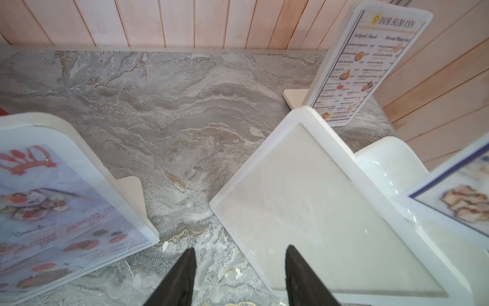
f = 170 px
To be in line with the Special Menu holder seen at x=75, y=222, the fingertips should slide 13.1 cm to the left.
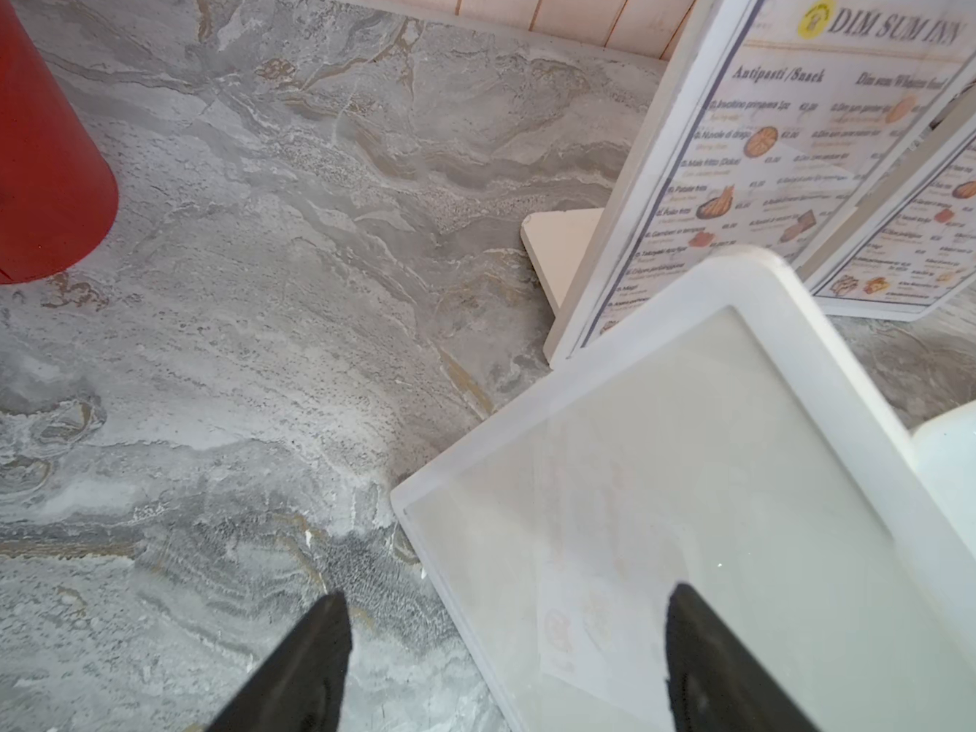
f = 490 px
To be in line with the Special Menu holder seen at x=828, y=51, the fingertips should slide 12.3 cm to the right.
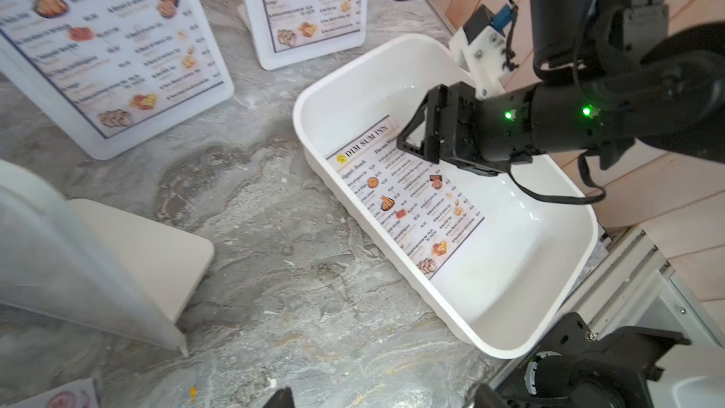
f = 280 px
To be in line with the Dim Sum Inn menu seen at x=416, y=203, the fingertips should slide 4.6 cm to the right.
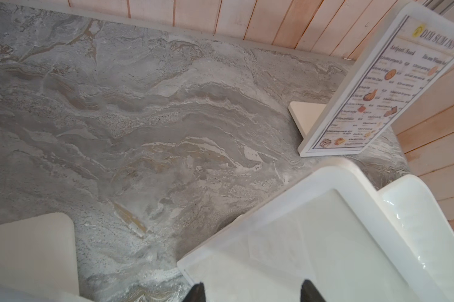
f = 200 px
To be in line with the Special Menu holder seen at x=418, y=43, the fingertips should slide 19.1 cm to the right.
